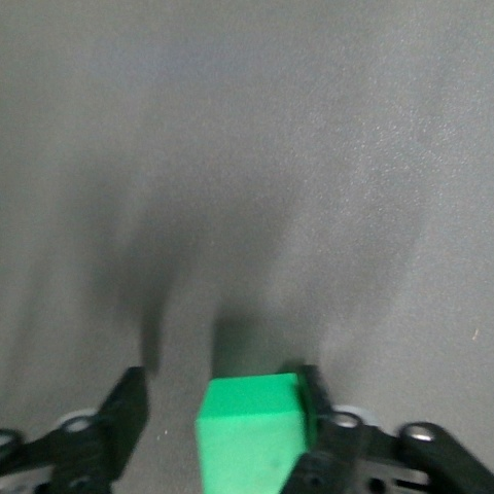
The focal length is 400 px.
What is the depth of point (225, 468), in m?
0.124
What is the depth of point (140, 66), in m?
0.158
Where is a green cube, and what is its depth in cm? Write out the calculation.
Location: (251, 419)
Opposite edges: (198, 440), (304, 431)
Span in the image = √((304 − 198)² + (440 − 431)²) = 106 px
True span ≈ 3.4 cm
Depth = focal length × true span / span in the image = 400 × 3.4 / 106 = 12.8 cm
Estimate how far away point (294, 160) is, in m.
0.159
